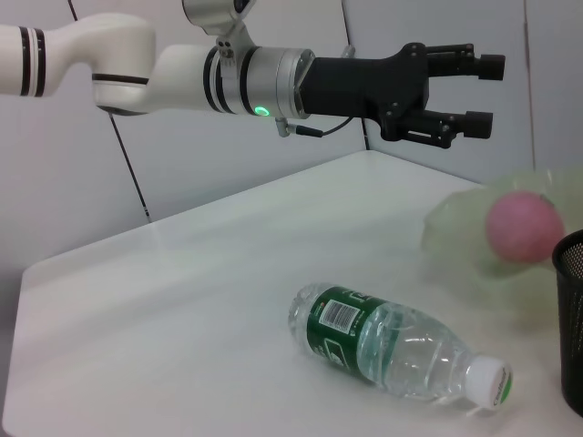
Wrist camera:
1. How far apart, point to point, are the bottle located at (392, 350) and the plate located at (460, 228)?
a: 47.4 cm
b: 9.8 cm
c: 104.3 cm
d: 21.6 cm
d
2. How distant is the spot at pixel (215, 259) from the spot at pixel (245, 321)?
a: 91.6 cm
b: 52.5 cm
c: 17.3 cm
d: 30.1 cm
c
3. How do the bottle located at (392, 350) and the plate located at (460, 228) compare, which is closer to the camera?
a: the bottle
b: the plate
a
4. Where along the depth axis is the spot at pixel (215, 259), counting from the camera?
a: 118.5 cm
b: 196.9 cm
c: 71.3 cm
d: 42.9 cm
c
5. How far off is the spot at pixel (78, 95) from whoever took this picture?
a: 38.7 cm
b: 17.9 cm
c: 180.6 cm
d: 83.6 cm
d
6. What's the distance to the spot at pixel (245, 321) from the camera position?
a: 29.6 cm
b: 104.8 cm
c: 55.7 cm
c
